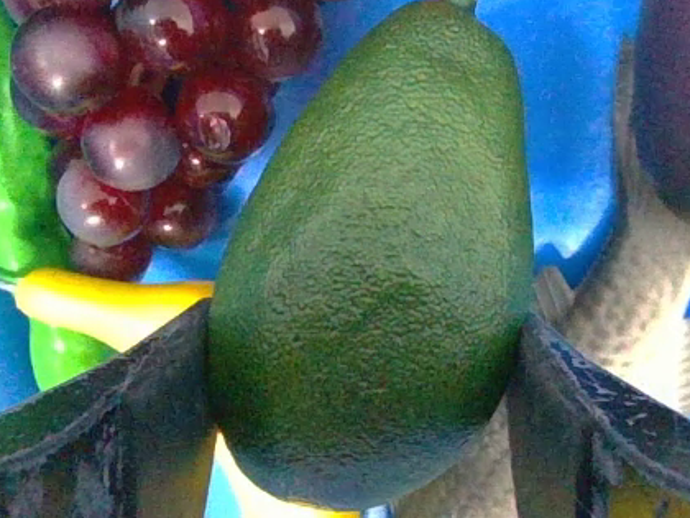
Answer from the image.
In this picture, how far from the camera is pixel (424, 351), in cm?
Looks like 11.4 cm.
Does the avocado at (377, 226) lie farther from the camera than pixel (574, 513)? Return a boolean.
true
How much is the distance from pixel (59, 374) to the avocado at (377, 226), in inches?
It's about 4.9 in.
